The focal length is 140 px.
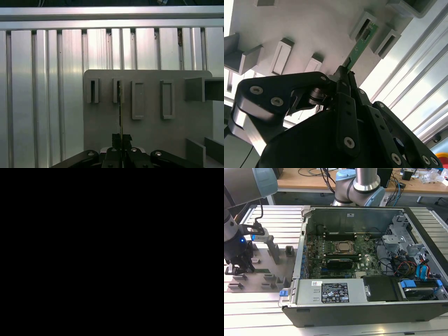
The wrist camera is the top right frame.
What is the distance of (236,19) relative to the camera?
0.18 metres

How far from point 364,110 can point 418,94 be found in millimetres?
183

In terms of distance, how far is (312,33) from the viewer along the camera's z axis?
0.19 m

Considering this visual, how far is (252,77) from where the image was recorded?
9.39 inches

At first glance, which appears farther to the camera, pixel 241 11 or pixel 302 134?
pixel 241 11

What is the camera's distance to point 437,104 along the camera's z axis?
0.808 feet

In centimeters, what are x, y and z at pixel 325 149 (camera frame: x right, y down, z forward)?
(-0.5, 3.1, 6.5)

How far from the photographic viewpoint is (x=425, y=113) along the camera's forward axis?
0.26 m

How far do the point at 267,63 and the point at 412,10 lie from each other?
0.661 feet

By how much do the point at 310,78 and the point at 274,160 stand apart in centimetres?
6.4

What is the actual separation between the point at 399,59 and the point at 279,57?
176 millimetres

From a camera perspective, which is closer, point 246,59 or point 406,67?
point 246,59

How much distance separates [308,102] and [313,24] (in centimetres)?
11.7

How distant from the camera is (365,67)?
0.691ft

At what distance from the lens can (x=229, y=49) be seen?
18.8 centimetres

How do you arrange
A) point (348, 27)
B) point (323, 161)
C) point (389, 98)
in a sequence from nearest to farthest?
1. point (323, 161)
2. point (348, 27)
3. point (389, 98)

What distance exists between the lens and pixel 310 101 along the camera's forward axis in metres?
0.11

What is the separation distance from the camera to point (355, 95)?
125mm

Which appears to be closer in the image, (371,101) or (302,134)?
(302,134)

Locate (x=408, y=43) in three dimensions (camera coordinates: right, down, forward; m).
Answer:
(0.104, -0.055, 0.195)

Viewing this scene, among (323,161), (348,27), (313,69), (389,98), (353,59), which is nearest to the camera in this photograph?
(323,161)

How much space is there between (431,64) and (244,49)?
28.4 centimetres

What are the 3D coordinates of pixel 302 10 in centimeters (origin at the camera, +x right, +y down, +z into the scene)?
(-4.1, -9.2, 17.3)
